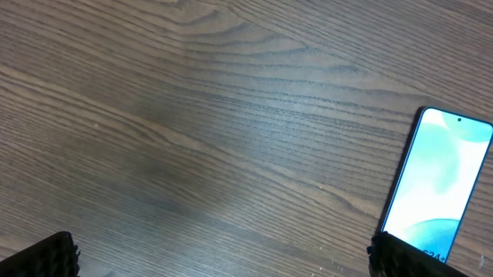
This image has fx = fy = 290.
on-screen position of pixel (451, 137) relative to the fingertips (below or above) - above
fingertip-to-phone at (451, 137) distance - 11.8 inches
